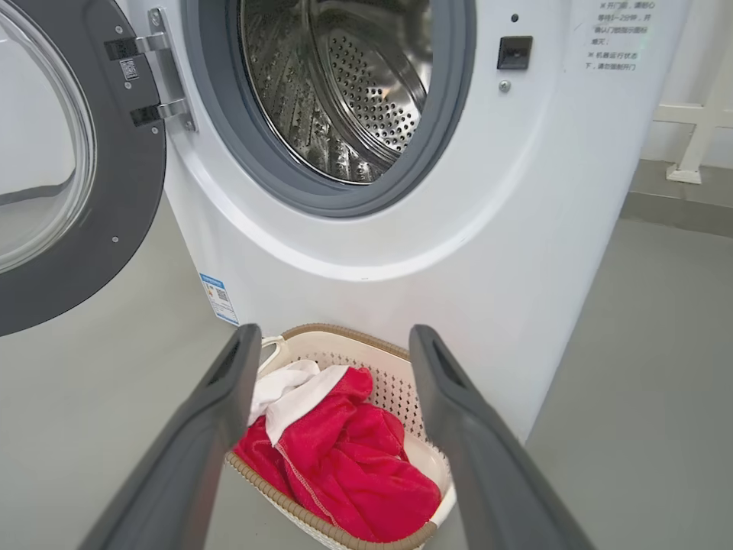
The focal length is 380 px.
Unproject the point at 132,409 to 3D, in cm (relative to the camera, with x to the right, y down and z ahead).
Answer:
(-41.4, 23.7, 60.0)

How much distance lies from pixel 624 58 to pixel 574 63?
0.092ft

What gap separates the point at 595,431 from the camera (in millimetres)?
554

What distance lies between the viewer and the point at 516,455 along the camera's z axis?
0.224 ft

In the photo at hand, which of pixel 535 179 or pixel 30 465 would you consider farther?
pixel 30 465

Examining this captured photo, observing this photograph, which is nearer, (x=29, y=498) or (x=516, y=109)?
(x=516, y=109)

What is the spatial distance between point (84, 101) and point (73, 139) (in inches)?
1.74

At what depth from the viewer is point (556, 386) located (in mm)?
619

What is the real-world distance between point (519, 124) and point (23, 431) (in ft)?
2.833

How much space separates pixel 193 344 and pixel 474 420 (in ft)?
2.512

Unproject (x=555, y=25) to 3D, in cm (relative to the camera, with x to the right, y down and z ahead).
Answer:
(12.6, -16.7, 27.6)

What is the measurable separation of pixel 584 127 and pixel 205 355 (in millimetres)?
680

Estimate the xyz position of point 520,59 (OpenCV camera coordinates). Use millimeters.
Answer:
(111, -157, 299)

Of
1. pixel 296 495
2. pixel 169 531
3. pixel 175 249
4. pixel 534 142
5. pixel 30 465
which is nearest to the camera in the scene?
pixel 169 531

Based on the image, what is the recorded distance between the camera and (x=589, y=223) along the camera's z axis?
12.58 inches

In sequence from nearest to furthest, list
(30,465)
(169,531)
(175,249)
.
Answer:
(169,531), (30,465), (175,249)

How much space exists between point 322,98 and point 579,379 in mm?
686

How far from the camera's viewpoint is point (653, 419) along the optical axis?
0.569 meters

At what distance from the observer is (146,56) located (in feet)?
1.435

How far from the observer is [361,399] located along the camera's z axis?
1.635ft

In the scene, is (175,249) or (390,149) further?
(175,249)

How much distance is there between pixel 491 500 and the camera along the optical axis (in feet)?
0.202

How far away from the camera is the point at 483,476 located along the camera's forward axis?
65mm
